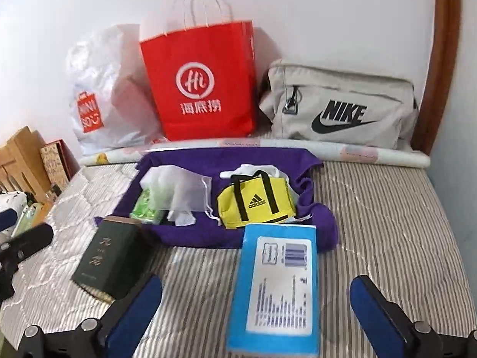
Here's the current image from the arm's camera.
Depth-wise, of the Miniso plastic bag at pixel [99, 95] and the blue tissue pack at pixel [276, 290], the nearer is the blue tissue pack.
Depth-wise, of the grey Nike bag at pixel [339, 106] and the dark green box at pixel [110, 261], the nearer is the dark green box.
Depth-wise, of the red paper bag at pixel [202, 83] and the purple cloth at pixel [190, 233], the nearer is the purple cloth.
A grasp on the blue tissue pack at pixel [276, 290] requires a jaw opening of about 8.8 centimetres.
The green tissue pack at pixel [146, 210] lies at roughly 35.5 centimetres from the camera.
